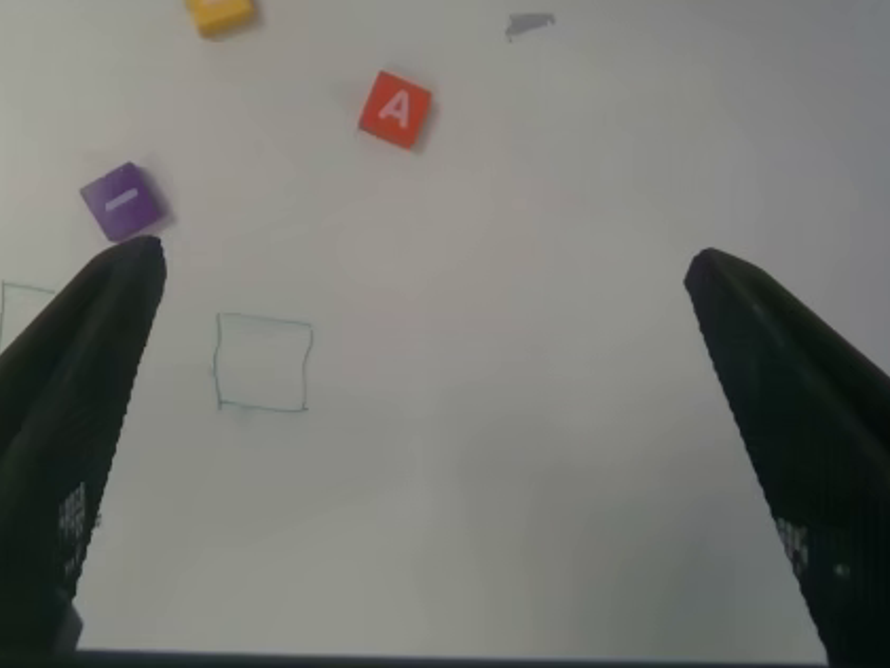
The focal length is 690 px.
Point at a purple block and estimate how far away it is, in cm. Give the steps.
Position in the image: (125, 206)
Opposite edges: (96, 217), (150, 187)
Apparent size = √((150 - 96)² + (217 - 187)²) = 62 px
Real size ≈ 3.0 cm
Distance = focal length · real size / apparent size = 690 · 3.0 / 62 = 33.4 cm
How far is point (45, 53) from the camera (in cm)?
35.3
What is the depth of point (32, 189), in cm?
35.3
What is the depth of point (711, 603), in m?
0.387
